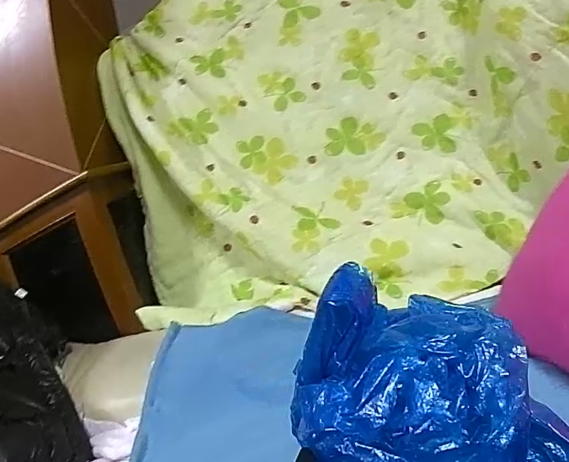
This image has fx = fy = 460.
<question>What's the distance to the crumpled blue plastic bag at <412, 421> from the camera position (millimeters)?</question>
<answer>Maybe 89 mm.</answer>
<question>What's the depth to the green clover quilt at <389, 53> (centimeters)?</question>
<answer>Around 100.6 cm.</answer>
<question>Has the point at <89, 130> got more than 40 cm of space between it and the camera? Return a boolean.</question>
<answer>true</answer>
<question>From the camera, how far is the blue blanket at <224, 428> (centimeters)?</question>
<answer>About 61.0 cm from the camera.</answer>
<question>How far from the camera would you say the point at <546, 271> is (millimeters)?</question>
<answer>It's roughly 481 mm from the lens.</answer>
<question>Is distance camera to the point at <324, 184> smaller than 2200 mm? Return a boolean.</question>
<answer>true</answer>
